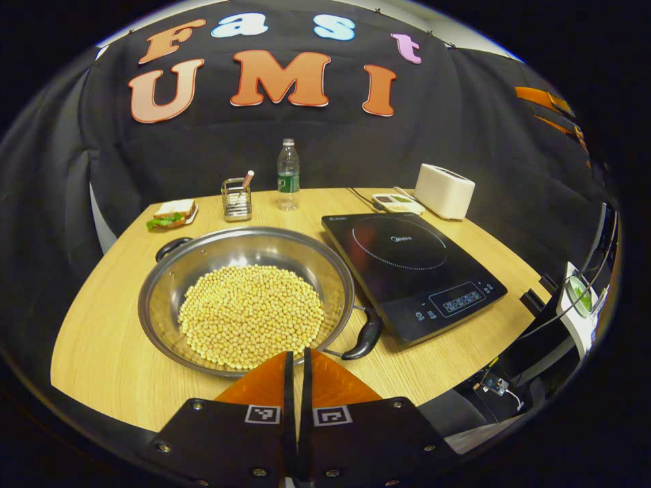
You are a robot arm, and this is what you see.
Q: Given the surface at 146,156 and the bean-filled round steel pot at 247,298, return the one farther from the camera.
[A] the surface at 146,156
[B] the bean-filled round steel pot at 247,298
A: A
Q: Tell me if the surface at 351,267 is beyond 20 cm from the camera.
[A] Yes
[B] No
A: A
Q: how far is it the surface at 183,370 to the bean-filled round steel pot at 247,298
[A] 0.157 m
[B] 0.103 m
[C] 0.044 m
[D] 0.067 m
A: A
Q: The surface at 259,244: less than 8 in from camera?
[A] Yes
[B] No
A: B
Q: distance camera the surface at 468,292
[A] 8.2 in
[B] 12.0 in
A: B
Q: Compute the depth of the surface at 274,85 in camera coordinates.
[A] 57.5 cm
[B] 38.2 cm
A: A
